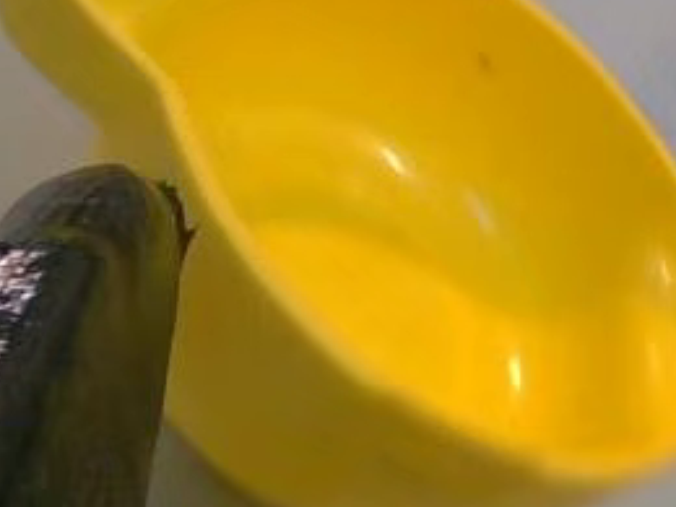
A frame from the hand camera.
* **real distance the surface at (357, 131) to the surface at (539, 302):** 53 mm
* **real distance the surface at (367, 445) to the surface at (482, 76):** 103 mm
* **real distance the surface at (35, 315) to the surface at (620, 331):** 156 mm
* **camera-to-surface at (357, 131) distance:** 224 mm
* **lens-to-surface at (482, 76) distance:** 218 mm
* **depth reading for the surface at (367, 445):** 139 mm
